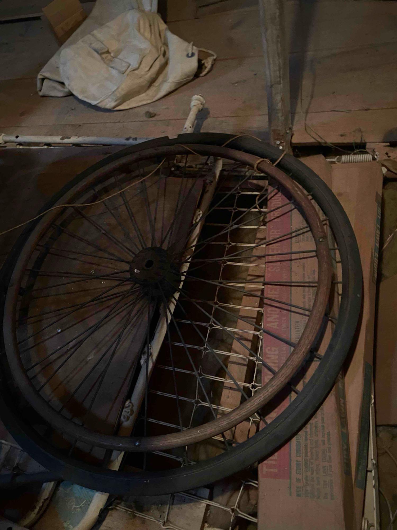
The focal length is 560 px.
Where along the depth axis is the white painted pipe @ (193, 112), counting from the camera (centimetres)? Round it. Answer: 114
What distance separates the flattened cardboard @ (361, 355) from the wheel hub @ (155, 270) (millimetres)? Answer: 347
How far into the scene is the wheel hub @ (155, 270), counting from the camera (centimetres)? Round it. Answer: 91
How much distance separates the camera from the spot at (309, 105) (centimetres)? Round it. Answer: 116
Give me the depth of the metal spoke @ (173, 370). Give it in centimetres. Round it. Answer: 86
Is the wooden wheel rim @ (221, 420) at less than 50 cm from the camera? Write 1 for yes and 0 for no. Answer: 0
